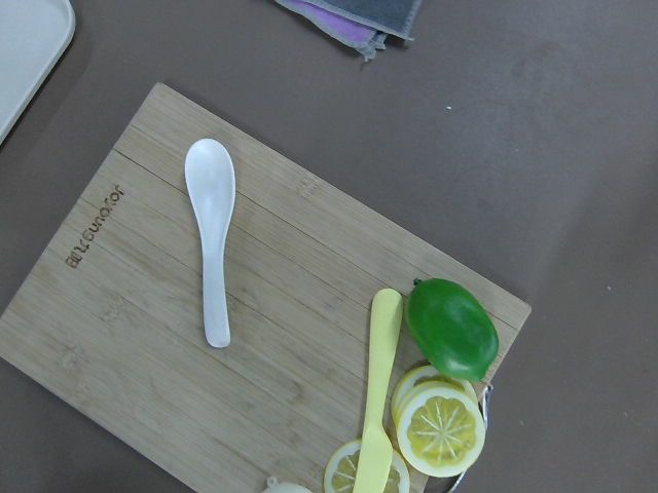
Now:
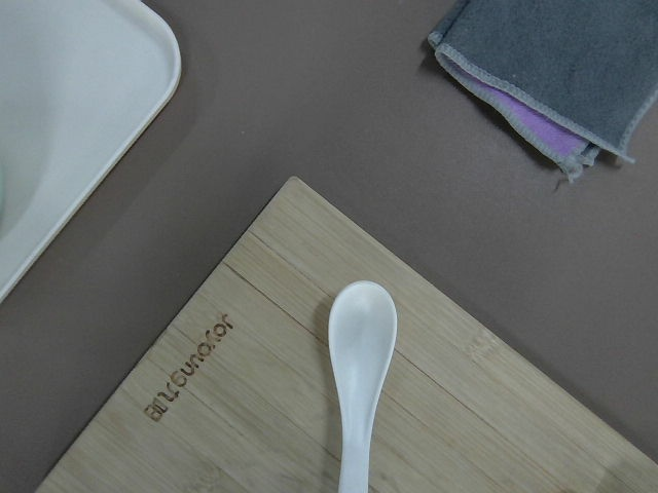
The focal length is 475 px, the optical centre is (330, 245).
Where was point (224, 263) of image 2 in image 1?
[114, 149]
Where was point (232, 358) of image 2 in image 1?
[125, 216]
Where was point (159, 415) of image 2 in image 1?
[76, 263]
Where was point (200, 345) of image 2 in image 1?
[102, 209]
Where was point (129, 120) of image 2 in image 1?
[43, 63]
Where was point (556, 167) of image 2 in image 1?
[357, 54]
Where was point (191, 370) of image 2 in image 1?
[96, 228]
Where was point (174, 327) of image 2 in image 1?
[82, 199]
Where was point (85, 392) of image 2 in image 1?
[27, 261]
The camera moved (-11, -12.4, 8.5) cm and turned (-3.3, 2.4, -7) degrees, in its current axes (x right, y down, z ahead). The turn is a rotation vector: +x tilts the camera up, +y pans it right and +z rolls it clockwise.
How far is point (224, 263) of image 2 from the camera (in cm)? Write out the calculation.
In image 1: (114, 149)
Lens distortion: small
Corrected for the turn = (114, 149) rotated by (3.3, -2.4, 7) degrees = (102, 90)
Parallax in y = 90 - 263 = -173 px
Pixels from centre = 90 - 245 = -155 px
Depth = (focal length * move down - pixels from centre * move ahead) / parallax = (475 * (-12.4) - (-155) * 8.5) / (-173) = (-5890 - (-1317.5)) / (-173) = -4572.5 / (-173) = 26.4 cm
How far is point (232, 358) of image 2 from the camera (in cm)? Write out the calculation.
In image 1: (125, 216)
Lens distortion: small
Corrected for the turn = (125, 216) rotated by (3.3, -2.4, 7) degrees = (106, 161)
Parallax in y = 161 - 358 = -197 px
Pixels from centre = 161 - 245 = -84 px
Depth = (focal length * move down - pixels from centre * move ahead) / parallax = (475 * (-12.4) - (-84) * 8.5) / (-197) = (-5890 - (-714)) / (-197) = -5176 / (-197) = 26.3 cm
